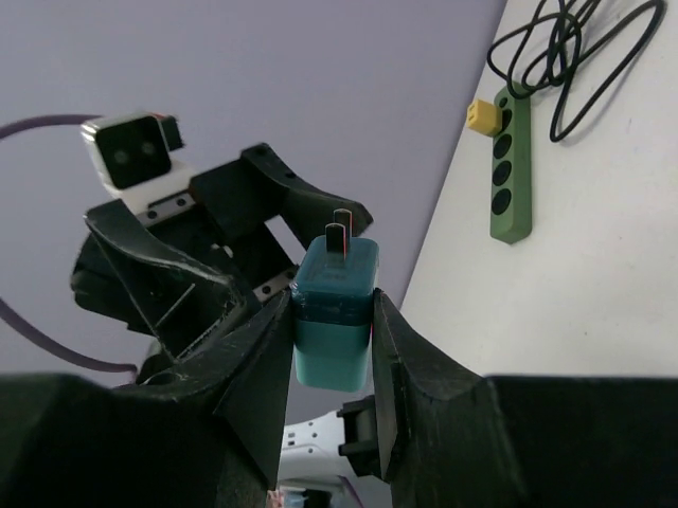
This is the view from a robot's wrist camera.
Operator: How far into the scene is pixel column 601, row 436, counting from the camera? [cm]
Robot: 3.2 centimetres
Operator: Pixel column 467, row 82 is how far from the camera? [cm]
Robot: 77.9 centimetres
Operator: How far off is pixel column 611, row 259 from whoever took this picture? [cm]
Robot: 40.0 centimetres
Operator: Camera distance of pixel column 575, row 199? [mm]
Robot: 464 millimetres
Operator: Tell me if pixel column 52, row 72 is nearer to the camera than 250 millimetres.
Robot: nope
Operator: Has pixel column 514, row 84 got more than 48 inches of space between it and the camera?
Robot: nope
